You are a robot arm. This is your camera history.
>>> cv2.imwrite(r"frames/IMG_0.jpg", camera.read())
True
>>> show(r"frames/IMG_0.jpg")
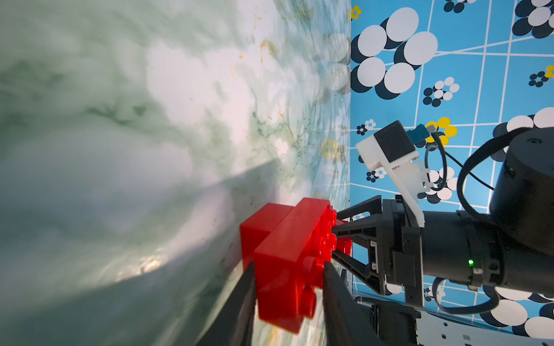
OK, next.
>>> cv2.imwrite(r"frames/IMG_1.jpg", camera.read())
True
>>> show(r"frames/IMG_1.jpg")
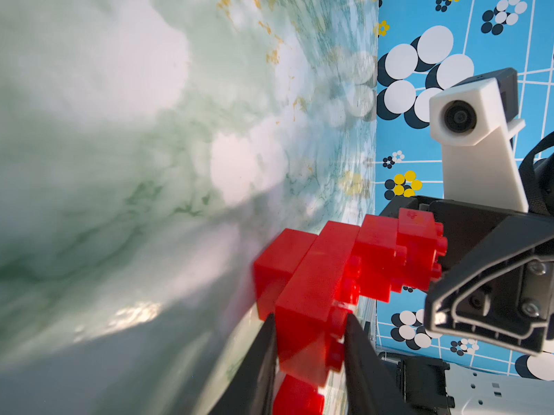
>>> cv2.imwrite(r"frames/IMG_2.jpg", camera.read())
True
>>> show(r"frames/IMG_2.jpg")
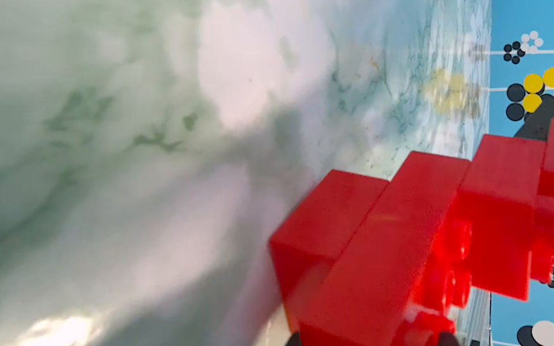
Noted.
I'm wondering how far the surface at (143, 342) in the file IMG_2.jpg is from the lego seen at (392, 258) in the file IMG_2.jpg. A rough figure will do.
distance from the lego seen at (392, 258) in the file IMG_2.jpg to the surface at (143, 342) in the file IMG_2.jpg is roughly 0.05 meters

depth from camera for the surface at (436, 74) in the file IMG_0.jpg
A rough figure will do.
The range from the camera to the surface at (436, 74) in the file IMG_0.jpg is 0.53 meters.

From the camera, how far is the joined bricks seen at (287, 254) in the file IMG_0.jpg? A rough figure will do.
The distance from the camera to the joined bricks seen at (287, 254) in the file IMG_0.jpg comes out to 0.08 meters.

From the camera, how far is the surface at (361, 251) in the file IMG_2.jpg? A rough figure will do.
The z-distance from the camera to the surface at (361, 251) in the file IMG_2.jpg is 0.10 meters.

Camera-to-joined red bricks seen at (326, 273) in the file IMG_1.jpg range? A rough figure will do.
The joined red bricks seen at (326, 273) in the file IMG_1.jpg appears at a camera distance of 0.10 meters.

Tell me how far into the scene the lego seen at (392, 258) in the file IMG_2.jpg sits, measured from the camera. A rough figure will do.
The estimated depth of the lego seen at (392, 258) in the file IMG_2.jpg from the camera is 0.09 meters.

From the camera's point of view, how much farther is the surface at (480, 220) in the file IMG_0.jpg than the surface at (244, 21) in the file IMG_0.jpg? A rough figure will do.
The surface at (480, 220) in the file IMG_0.jpg is more remote from the camera than the surface at (244, 21) in the file IMG_0.jpg by 0.07 meters.

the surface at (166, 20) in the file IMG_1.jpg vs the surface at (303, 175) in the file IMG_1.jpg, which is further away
As for the surface at (166, 20) in the file IMG_1.jpg and the surface at (303, 175) in the file IMG_1.jpg, the farther away is the surface at (303, 175) in the file IMG_1.jpg.

